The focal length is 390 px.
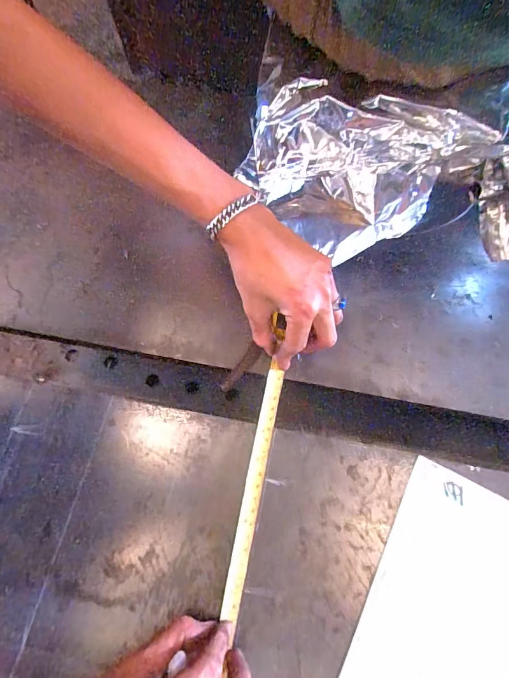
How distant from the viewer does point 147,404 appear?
0.39 m

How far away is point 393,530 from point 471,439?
0.11 metres

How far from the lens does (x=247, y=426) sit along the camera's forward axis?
374mm

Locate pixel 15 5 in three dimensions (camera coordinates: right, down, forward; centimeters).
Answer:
(-14.5, -20.4, 23.6)

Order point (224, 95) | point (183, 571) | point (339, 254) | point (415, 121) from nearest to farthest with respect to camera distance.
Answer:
point (415, 121) < point (183, 571) < point (339, 254) < point (224, 95)

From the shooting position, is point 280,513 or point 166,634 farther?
point 280,513

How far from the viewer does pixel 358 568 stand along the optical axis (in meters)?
0.33

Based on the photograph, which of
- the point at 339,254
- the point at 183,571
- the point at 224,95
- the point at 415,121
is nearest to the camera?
the point at 415,121

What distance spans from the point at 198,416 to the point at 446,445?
9.18 inches

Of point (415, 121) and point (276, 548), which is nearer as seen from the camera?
point (415, 121)

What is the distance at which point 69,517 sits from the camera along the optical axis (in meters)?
0.36

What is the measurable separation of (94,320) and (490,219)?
1.305 ft

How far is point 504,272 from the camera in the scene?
1.374 feet

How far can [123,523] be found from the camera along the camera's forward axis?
354mm

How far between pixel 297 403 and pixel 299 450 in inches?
1.71

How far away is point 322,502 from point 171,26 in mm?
469

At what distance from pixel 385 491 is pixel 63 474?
0.29 m

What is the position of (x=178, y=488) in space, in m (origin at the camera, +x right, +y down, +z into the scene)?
(-0.066, 0.132, 0.362)

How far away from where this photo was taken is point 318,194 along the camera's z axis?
0.37 metres

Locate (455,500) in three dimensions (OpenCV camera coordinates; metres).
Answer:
(0.176, 0.139, 0.336)

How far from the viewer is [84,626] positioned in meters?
0.33

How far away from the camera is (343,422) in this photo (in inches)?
14.70
